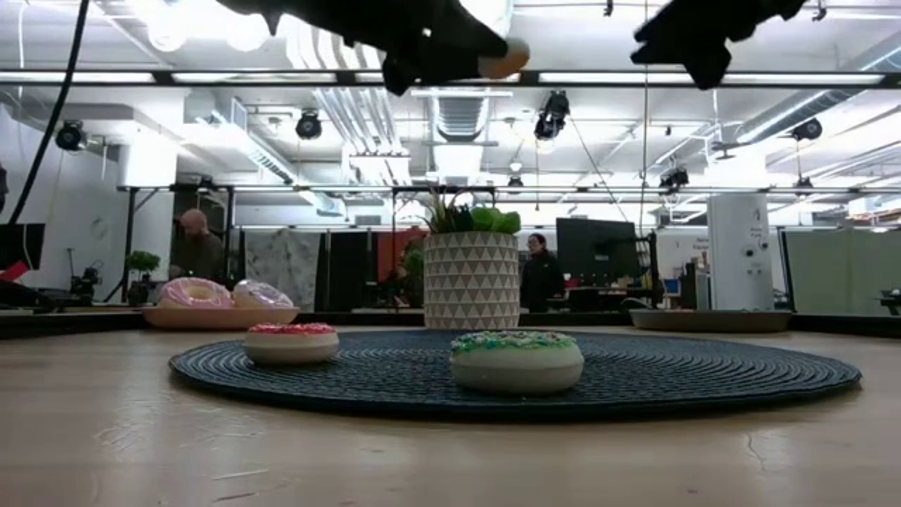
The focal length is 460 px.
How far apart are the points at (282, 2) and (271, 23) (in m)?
0.020
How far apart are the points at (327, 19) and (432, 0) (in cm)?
9.8
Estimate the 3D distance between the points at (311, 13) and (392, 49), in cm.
7.4
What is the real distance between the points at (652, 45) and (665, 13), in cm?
4.0
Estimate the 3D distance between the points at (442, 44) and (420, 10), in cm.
5.2
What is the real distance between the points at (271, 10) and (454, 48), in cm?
15.8
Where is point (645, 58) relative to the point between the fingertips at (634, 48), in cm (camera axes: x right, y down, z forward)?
1.4, 0.6, 0.9
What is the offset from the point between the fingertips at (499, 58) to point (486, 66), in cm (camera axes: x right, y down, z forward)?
-1.1, 0.1, 1.7
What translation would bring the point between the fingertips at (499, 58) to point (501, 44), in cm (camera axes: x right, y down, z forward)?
0.0, -0.3, -2.4
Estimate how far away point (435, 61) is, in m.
0.452
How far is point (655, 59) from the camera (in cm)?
44.4
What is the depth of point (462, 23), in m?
0.399
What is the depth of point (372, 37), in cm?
41.0
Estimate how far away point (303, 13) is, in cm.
40.3
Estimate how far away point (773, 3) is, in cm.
40.2
